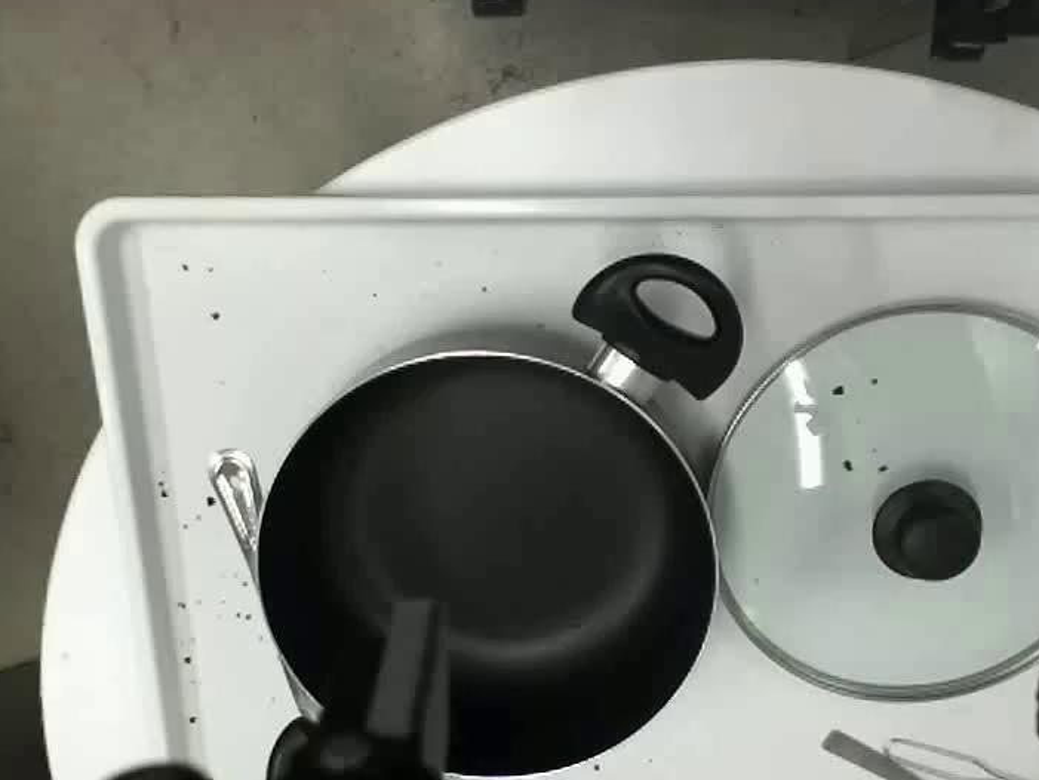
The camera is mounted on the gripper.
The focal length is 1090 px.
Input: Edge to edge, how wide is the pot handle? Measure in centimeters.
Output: roughly 5.7 centimeters
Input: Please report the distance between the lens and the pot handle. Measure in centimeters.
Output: roughly 53.0 centimeters
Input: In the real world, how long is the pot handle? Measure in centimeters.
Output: roughly 8.1 centimeters
